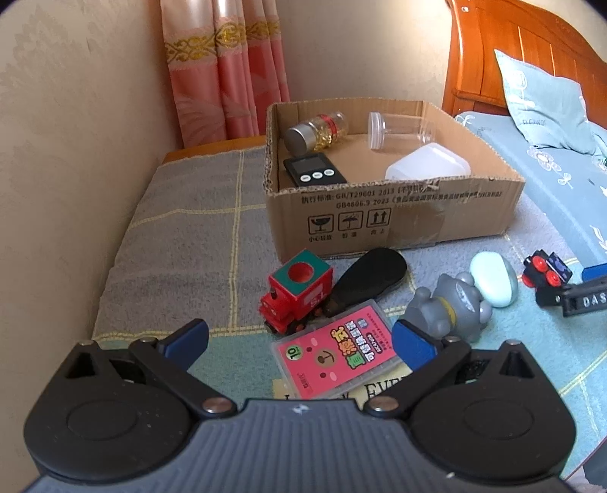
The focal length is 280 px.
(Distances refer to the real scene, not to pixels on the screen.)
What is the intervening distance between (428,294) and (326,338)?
0.08 m

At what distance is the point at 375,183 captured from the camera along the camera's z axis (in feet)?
0.66

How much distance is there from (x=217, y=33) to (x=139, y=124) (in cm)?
22.1

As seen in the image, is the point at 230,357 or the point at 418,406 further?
the point at 230,357

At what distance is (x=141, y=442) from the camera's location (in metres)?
0.04

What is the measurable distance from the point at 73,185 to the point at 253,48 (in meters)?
0.55

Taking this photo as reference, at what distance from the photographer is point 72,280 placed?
202 mm

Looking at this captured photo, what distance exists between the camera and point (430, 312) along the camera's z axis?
173 mm

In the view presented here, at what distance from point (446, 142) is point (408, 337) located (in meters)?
0.35

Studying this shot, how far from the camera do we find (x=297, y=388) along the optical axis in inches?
6.76

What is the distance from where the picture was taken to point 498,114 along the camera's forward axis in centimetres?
86.4

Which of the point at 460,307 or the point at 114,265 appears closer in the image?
the point at 460,307

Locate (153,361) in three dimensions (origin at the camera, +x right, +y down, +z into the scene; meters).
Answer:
(-0.046, 0.033, 0.075)

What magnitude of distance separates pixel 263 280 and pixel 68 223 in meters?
0.20

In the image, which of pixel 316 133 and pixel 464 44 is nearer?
pixel 316 133

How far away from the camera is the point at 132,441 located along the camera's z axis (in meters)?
0.04

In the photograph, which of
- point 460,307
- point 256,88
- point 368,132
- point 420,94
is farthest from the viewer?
point 420,94

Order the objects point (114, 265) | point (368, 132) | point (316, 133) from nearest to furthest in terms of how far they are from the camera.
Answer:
point (114, 265), point (316, 133), point (368, 132)

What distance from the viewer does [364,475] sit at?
0.128 ft

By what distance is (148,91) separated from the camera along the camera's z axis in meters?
0.37

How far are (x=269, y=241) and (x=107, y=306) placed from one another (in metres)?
0.18

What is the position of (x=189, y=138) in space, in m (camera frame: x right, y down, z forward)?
(-0.232, -0.244, 0.524)

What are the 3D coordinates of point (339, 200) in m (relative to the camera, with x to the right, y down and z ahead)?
(0.029, -0.041, 0.207)
